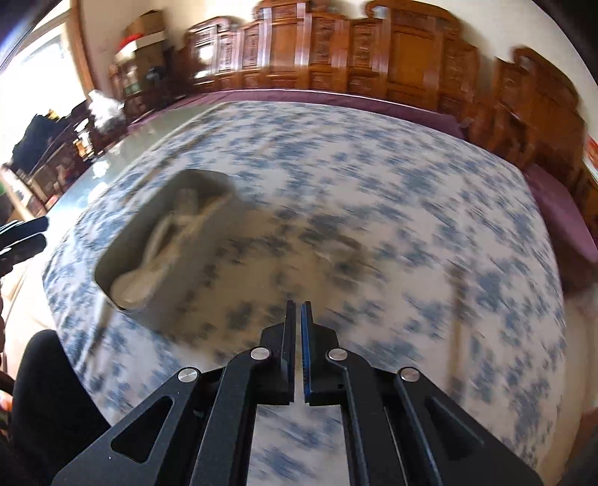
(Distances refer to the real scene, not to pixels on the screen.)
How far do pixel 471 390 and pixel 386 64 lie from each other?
4.275 feet

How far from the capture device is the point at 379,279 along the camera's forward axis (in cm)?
23.5

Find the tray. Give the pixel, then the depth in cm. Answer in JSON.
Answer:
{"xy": [201, 175], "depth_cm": 30.2}

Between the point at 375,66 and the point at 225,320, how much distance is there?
128.5 centimetres

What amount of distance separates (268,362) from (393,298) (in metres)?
0.18

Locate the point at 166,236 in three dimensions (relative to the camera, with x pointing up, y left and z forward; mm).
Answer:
(21, 173, 271)

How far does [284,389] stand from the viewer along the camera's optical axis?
0.217ft

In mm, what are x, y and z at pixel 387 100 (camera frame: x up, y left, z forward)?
(786, -466, 939)

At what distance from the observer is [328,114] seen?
0.52 metres

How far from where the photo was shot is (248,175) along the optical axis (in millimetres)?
363

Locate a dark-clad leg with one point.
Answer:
(48,391)

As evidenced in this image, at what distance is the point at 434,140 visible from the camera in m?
0.43

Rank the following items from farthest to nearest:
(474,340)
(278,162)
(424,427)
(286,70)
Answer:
1. (286,70)
2. (278,162)
3. (474,340)
4. (424,427)

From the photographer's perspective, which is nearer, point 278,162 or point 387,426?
point 387,426

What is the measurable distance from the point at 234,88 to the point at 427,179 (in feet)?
4.97

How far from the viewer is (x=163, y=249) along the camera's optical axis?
0.859 ft

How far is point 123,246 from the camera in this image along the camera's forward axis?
0.24 meters

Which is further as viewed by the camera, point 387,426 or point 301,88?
point 301,88

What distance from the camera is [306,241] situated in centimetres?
27.2
